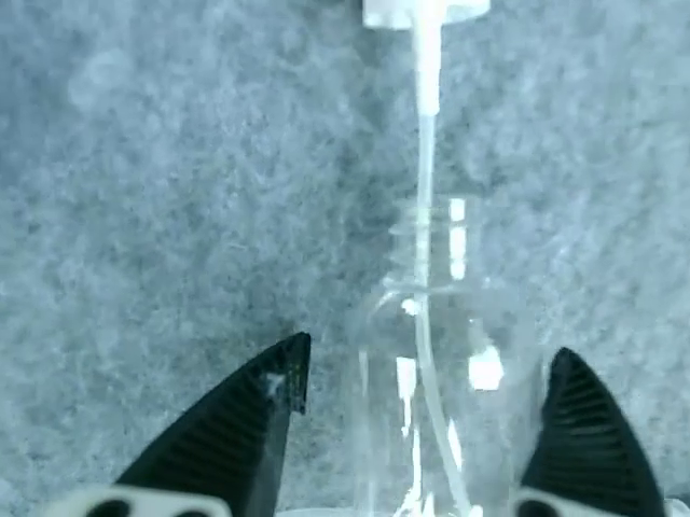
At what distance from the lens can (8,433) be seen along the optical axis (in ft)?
0.415

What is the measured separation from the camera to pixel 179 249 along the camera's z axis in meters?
0.114

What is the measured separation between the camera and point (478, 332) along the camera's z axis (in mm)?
117

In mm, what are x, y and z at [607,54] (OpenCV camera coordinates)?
(55, -45, 106)

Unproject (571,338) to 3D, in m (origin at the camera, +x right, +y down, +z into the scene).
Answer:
(0.056, 0.021, 0.127)

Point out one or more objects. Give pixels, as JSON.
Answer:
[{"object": "clear bottle", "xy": [447, 389]}]

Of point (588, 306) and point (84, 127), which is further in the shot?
point (588, 306)

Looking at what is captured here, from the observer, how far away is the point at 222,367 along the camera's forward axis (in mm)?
124

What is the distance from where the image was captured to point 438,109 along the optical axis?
108mm

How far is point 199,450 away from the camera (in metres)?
0.086

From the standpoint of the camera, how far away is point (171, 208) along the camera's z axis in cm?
11.1

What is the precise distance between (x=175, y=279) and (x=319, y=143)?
0.047m

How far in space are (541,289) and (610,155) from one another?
3.5 centimetres

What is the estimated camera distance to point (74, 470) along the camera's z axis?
0.131m

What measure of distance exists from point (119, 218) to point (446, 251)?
0.077 m

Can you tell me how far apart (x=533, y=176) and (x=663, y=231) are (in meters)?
0.037
